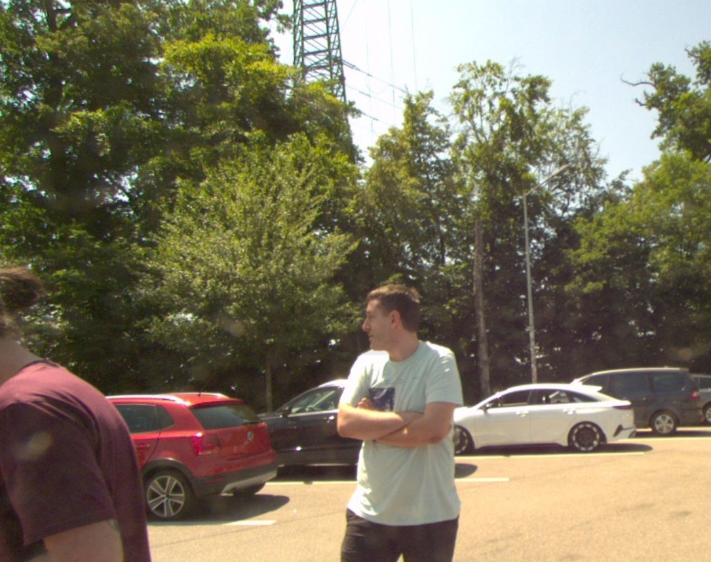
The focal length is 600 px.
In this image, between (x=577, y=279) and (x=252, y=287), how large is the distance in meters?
14.9

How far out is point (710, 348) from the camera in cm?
2614

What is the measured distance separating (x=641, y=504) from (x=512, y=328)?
2076 cm

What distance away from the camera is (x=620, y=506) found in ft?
21.7

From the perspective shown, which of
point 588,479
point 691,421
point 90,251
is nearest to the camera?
point 588,479

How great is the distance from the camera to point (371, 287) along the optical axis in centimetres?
2399

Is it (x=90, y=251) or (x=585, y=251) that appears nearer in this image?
(x=90, y=251)

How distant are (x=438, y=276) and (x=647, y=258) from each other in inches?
456

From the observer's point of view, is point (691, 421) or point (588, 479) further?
point (691, 421)

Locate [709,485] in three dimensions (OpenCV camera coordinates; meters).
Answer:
(5.04, 2.86, 7.30)

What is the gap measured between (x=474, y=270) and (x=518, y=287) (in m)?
2.49

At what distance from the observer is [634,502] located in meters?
6.73

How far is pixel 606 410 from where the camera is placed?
10775mm

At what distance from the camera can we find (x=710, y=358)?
25502mm

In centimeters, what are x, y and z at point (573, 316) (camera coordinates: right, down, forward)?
(953, 135, 2491)

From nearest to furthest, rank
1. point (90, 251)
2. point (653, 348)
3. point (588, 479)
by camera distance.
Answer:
point (588, 479) → point (90, 251) → point (653, 348)

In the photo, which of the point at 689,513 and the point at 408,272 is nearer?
the point at 689,513

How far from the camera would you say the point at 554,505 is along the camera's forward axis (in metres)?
6.99

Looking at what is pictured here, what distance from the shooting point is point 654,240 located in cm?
2703

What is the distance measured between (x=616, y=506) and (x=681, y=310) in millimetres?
21679

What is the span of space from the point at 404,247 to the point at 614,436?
16.1m

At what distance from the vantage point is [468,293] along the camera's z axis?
27841 millimetres

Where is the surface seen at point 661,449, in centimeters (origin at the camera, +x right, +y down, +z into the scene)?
(645, 346, 1119)
